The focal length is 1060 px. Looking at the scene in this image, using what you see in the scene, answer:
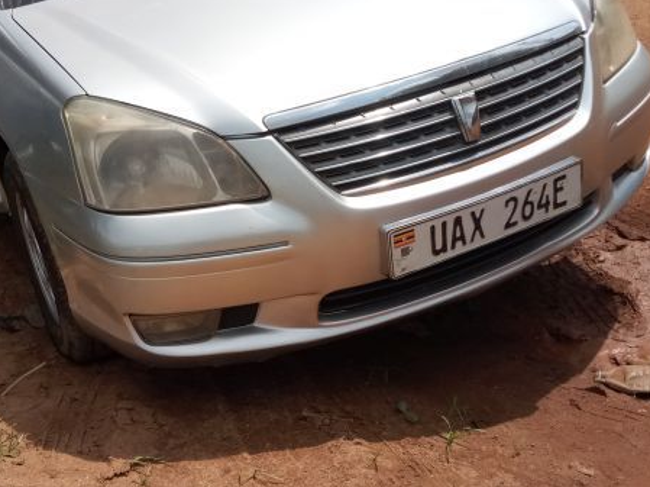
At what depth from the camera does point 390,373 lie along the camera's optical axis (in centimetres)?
321

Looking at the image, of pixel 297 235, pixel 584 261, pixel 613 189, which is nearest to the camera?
pixel 297 235

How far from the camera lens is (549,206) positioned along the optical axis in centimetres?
288

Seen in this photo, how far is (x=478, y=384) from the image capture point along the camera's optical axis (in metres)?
3.14

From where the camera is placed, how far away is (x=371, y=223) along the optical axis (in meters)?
2.58

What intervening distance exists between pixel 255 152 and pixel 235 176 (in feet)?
0.25

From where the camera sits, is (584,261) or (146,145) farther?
(584,261)

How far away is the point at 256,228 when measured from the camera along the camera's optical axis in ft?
8.34

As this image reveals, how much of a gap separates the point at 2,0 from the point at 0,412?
1.29 m

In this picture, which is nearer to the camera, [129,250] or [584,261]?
[129,250]

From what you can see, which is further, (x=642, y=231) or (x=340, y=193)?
(x=642, y=231)

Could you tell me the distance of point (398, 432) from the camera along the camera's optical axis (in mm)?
2922

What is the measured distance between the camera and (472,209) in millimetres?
2699

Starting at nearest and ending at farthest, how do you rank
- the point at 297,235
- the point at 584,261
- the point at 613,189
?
the point at 297,235 < the point at 613,189 < the point at 584,261

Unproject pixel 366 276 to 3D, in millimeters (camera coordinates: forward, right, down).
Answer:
(2649, 103, 80)

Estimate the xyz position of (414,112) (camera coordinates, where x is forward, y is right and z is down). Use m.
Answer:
(2.64, 0.22, -0.32)

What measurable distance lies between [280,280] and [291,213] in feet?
0.57

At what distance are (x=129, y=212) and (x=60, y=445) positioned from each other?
2.66ft

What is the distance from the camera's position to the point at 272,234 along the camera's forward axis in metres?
2.55

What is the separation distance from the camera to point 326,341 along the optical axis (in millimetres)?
2730

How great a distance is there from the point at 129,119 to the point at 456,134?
822 mm

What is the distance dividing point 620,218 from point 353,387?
1490 millimetres

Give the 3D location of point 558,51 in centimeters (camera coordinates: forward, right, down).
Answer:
(293, 63, -52)
